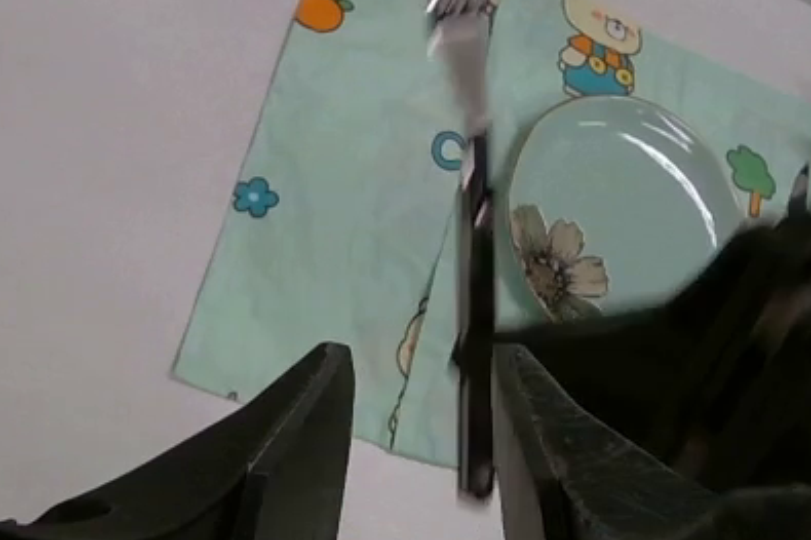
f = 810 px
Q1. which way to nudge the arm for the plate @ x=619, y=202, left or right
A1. Right.

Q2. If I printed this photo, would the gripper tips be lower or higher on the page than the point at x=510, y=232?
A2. Lower.

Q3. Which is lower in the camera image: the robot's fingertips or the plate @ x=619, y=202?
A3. The robot's fingertips.

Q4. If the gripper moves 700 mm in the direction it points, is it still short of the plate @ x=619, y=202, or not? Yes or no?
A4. No.

